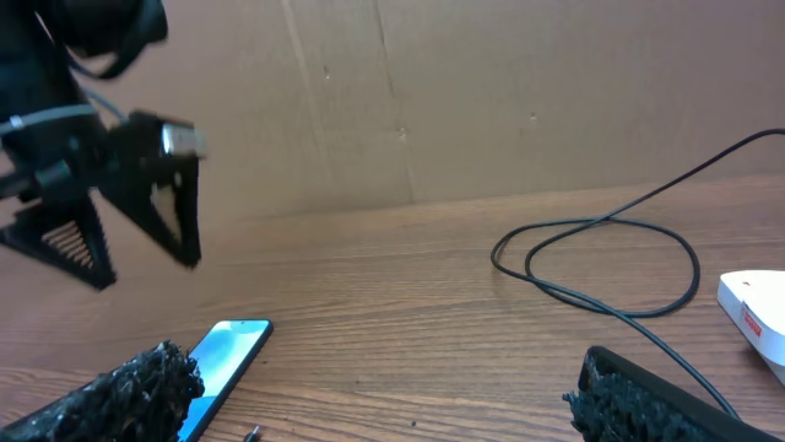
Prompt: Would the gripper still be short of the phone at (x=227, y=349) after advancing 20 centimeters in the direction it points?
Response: yes

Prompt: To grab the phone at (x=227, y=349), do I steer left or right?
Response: Confirmed: left.

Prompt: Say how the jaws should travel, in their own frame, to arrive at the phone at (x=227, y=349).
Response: It's 16.5 centimeters left, 21.4 centimeters down and 23.7 centimeters forward in the gripper's frame.

